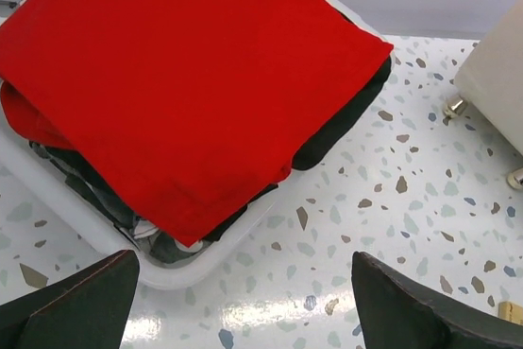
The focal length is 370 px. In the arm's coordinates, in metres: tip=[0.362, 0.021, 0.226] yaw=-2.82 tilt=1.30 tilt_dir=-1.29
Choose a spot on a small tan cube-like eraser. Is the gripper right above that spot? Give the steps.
Small tan cube-like eraser: pixel (510, 312)
Spot straight below the gripper: (215, 326)
Offset right in the picture ≈ 0.309 m
Offset up in the picture ≈ 0.016 m
Picture right, in the arm's axes = (cos(yaw), sin(yaw)) = (cos(-2.82), sin(-2.82)) = (-0.949, -0.316)
Picture up, in the arm's axes = (-sin(yaw), cos(yaw)) = (0.316, -0.949)
Move = offset right × picture right + offset up × picture up = 0.309 × (-0.949, -0.316) + 0.016 × (0.316, -0.949) = (-0.288, -0.113) m
Target = tip + move = (0.362, 0.021) + (-0.288, -0.113) = (0.074, -0.092) m
Length of the move = √((-0.288)² + (-0.113)²) = 0.309 m
Lined up (within 0.02 m)? 0.309 ≥ 0.02, so no
